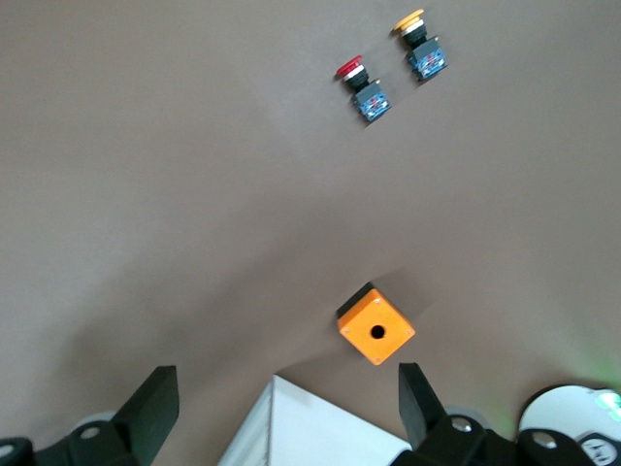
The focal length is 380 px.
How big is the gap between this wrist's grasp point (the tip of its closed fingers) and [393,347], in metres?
0.385

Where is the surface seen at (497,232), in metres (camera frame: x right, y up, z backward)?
(0.271, 0.003, -0.550)

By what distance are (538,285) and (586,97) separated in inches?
10.83

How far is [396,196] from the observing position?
532 mm

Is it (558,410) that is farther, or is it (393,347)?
(558,410)

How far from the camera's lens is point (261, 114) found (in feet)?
1.638

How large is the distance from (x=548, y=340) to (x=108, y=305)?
2.246 ft

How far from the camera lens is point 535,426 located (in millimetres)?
587

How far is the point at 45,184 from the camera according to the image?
0.511m

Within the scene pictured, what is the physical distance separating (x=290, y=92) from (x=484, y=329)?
459mm

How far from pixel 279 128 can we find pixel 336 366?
36.9 cm

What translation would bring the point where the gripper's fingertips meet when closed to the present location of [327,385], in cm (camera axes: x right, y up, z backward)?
(3.4, -18.1, -43.3)

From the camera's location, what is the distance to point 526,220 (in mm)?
547

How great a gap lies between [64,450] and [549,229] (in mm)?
618

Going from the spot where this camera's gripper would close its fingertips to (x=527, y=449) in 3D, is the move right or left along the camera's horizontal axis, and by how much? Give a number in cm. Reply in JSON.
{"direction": "right", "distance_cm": 6.4}

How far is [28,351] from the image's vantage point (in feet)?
1.858

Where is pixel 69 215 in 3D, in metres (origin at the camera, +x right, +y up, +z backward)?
(-0.341, 0.027, -0.521)

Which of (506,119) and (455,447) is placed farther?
(506,119)

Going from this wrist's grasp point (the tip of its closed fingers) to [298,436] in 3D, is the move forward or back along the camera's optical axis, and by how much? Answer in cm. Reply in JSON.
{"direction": "forward", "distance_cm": 31.1}

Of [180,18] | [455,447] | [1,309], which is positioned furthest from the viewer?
[1,309]

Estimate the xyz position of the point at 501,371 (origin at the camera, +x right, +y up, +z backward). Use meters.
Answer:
(0.305, -0.222, -0.604)

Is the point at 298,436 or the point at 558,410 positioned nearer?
the point at 298,436

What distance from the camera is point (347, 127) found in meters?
0.508

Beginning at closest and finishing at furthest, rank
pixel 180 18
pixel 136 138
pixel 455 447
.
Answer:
pixel 455 447 < pixel 180 18 < pixel 136 138

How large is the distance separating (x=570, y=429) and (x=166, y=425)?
0.638 meters

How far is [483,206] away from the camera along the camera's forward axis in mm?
539

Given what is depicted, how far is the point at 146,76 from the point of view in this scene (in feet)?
1.585
